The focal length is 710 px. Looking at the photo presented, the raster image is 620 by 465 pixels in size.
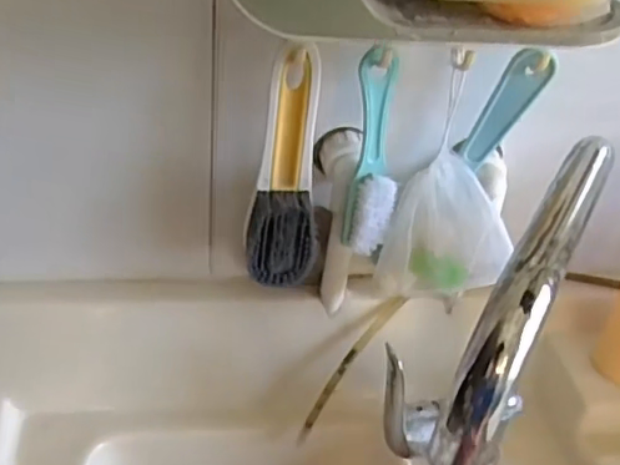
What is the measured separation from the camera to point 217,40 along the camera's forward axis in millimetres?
474

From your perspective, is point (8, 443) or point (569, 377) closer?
point (8, 443)

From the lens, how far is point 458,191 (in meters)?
0.51

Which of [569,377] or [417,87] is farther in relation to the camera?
[569,377]

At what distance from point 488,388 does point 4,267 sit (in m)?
0.48

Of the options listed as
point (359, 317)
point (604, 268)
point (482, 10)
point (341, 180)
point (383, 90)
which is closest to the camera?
point (482, 10)

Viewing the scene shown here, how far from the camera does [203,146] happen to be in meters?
0.53

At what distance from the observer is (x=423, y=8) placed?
1.325ft

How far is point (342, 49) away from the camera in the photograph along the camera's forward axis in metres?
0.51

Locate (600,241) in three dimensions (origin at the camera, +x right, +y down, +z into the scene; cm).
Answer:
(26.7, 0.8, 66.4)

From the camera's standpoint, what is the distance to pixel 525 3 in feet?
1.27

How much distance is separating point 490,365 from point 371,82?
0.783 ft

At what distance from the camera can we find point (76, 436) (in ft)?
1.98

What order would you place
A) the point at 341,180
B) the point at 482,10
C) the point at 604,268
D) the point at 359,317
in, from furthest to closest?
the point at 604,268 → the point at 359,317 → the point at 341,180 → the point at 482,10

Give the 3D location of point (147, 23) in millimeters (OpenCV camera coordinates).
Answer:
(-109, -141, 476)

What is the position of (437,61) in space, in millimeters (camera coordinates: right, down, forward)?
(89, -119, 500)

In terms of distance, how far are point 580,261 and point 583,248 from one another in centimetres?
1.2

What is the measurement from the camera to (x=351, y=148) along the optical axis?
1.714ft

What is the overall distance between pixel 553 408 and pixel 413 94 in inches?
12.69

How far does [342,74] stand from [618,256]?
0.32 meters

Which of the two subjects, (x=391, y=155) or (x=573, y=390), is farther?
(x=573, y=390)

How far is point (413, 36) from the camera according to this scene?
1.253 feet

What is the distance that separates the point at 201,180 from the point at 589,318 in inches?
14.77
